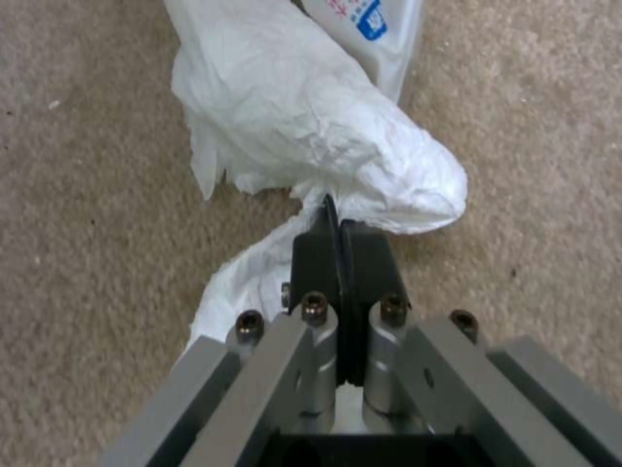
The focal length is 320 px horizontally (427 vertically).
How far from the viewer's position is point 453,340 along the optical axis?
0.246ft

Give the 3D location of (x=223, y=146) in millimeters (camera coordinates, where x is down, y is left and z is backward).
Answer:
(-28, 39, -136)

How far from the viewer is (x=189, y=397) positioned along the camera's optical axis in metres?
0.067

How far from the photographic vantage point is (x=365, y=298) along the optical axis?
99 mm

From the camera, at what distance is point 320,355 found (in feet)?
0.295

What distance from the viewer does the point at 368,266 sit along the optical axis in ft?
0.356

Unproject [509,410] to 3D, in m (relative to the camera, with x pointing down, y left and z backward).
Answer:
(0.025, -0.037, -0.059)

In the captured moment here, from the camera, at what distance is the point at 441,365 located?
0.071 m

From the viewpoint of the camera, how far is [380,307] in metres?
0.095

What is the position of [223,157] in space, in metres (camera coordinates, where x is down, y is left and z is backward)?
(-0.025, 0.040, -0.139)

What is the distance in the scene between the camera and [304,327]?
0.270 feet

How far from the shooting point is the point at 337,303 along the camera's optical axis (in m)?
0.098
